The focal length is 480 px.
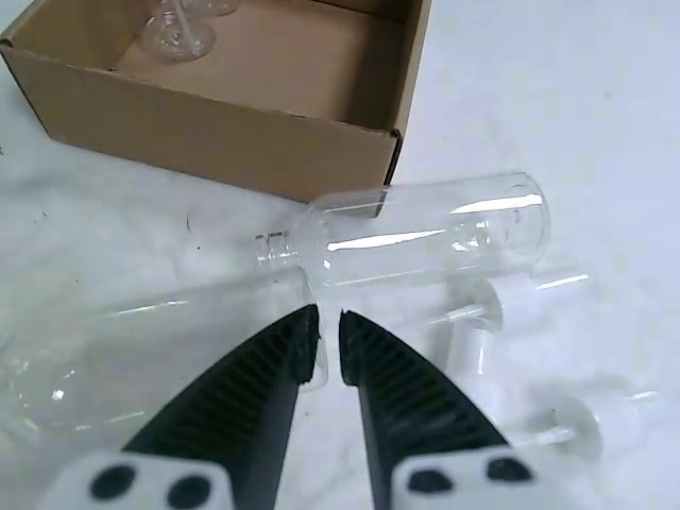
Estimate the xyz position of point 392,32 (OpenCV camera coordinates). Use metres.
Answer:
(0.025, -0.132, 0.284)

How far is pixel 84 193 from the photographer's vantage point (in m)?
0.201

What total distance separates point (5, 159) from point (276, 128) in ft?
0.407

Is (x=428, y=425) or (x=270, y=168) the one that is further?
(x=270, y=168)

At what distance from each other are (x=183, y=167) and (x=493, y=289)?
0.459ft

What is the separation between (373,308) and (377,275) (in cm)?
1.5

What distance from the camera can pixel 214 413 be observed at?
93 millimetres

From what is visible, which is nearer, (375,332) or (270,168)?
(375,332)

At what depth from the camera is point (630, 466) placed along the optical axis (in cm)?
17.6

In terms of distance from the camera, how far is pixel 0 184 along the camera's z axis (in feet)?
0.649

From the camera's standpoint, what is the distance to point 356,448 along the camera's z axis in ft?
0.543

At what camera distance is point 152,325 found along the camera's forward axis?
0.579 feet

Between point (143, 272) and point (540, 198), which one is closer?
point (143, 272)

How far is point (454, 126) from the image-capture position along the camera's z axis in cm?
25.5

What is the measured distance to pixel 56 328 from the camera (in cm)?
17.1

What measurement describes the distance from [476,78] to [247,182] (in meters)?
0.154

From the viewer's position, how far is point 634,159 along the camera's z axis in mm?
261

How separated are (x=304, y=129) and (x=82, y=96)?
87mm

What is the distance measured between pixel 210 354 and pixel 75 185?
9.7cm

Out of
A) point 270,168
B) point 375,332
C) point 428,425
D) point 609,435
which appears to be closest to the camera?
point 428,425

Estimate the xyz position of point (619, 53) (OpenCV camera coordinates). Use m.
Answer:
(0.174, -0.131, 0.311)

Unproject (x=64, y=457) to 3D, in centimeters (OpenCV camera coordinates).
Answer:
(-9.0, 6.4, 15.1)

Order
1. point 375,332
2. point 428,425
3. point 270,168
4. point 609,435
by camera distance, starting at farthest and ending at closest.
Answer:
1. point 270,168
2. point 609,435
3. point 375,332
4. point 428,425
